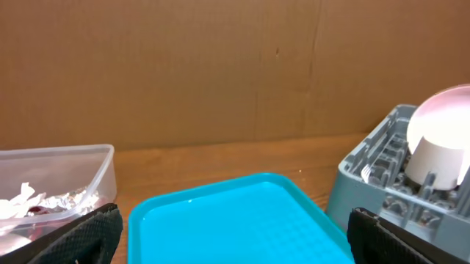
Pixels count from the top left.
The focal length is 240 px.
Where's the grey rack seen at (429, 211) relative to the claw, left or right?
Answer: right
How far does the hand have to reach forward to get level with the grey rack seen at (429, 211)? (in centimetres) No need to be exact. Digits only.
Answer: 15
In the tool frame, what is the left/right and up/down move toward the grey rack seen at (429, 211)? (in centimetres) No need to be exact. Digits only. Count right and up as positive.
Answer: (24, -14)
